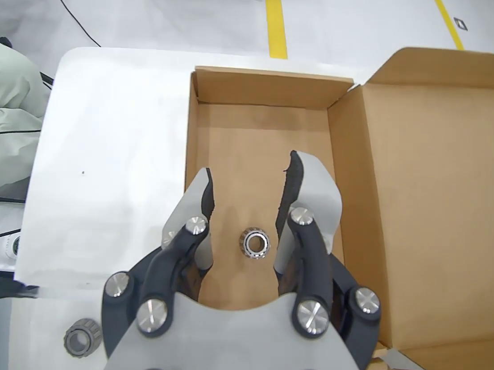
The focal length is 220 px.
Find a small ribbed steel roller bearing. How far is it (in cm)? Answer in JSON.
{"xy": [254, 244], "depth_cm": 26.6}
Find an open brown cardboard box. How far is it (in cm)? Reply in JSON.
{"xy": [270, 86], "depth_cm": 27.3}
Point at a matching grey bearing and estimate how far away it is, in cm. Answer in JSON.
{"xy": [80, 338], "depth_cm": 21.8}
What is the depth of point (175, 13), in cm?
105.8
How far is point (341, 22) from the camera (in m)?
1.22
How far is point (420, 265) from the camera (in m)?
0.21
